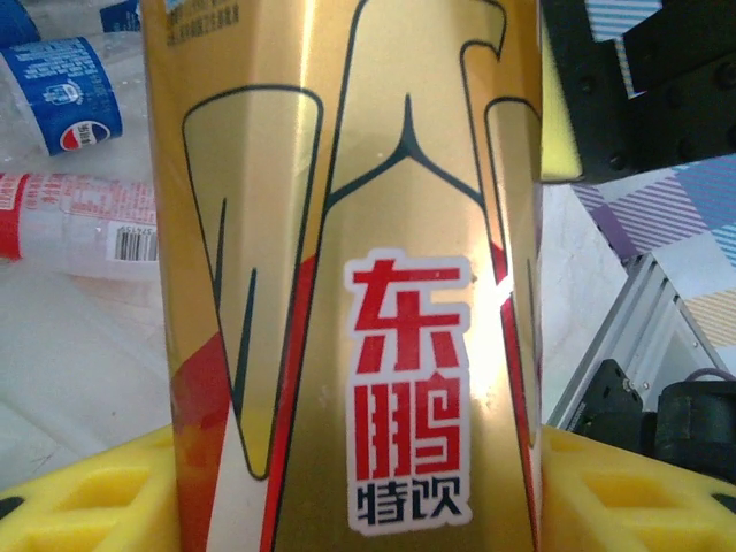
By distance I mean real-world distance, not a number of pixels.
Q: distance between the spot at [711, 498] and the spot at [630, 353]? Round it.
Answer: Approx. 55 centimetres
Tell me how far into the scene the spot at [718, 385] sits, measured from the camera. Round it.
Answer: Approx. 35 centimetres
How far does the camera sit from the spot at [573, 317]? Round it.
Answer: Approx. 50 centimetres
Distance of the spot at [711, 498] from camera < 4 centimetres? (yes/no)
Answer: No
